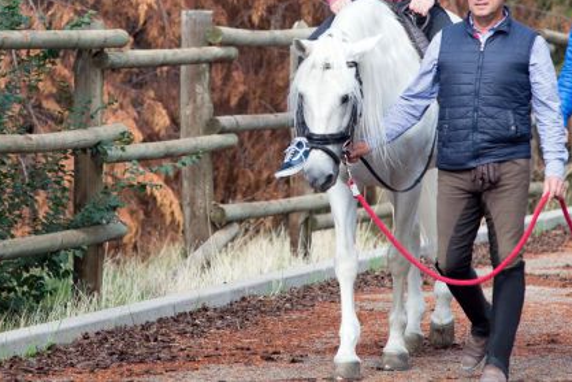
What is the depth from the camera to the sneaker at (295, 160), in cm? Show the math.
Edge pixels: (304, 136), (283, 177)
Real size across the view ≈ 19.3 cm
Size in pixels = √((304 - 283)² + (177 - 136)²) = 46 px
Focal length ≈ 3180 px
Distance = focal length × real size / size in pixels = 3180 × 19.3 / 46 = 1334.2 cm
